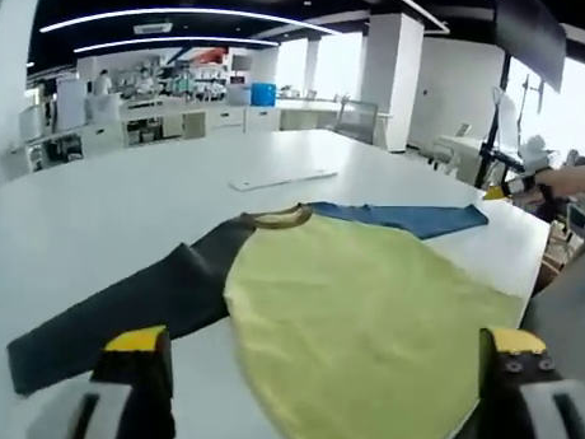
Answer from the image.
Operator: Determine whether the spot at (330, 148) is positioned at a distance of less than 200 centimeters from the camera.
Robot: Yes
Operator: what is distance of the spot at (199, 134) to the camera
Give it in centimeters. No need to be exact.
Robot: 249 centimeters
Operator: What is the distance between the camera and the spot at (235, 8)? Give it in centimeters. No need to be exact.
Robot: 420 centimeters
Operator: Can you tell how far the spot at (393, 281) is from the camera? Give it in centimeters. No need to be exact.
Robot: 35 centimeters
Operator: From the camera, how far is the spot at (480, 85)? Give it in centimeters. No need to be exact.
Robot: 357 centimeters
